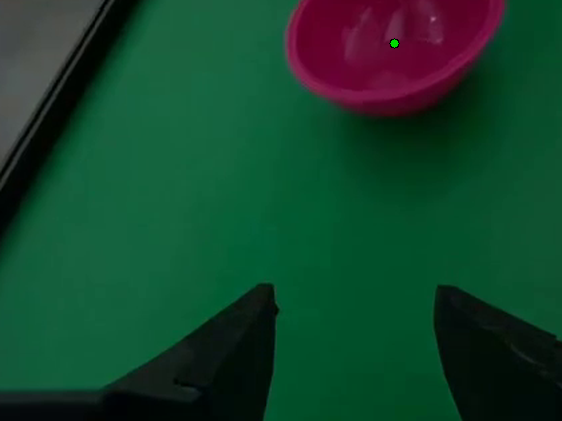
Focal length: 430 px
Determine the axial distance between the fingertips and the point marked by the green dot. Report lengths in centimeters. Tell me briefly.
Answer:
Around 20.8 cm to go.
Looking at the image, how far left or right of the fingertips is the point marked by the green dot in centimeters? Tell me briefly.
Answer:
Roughly 3.5 cm to the right.
